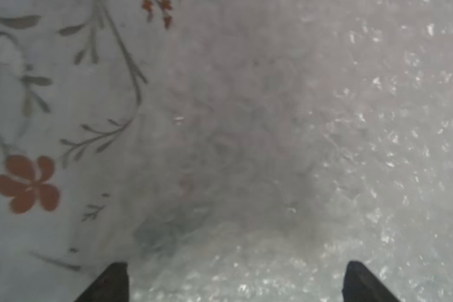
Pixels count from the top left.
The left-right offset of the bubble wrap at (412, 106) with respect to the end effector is 7.6 centimeters right.
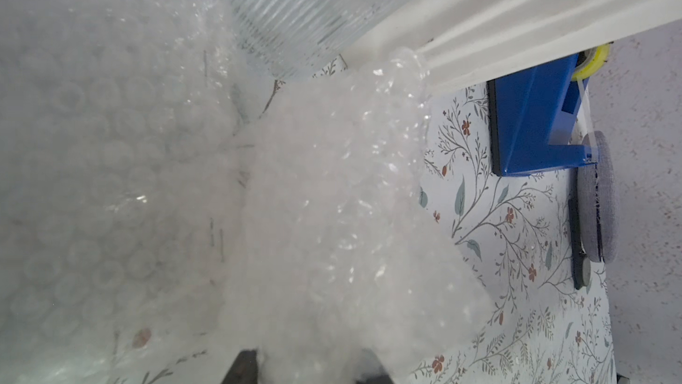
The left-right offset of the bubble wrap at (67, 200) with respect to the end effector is 8.7 centimeters left.
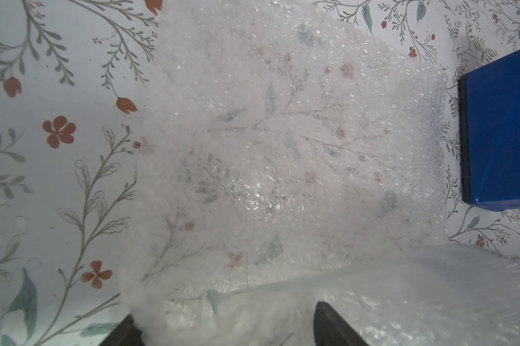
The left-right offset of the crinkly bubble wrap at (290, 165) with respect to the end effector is 3.9 centimeters right.
